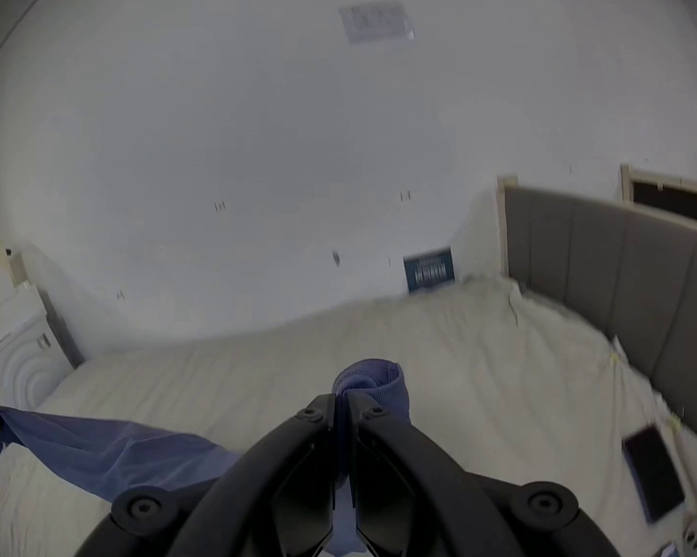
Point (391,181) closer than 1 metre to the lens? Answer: Yes.
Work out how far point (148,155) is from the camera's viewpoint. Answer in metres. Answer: 0.763 metres.
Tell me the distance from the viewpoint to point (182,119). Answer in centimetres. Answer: 73.2 centimetres.
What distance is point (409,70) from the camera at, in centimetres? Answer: 71.8 centimetres.
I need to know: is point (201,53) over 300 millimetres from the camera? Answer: Yes.
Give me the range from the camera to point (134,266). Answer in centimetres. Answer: 90.6 centimetres.
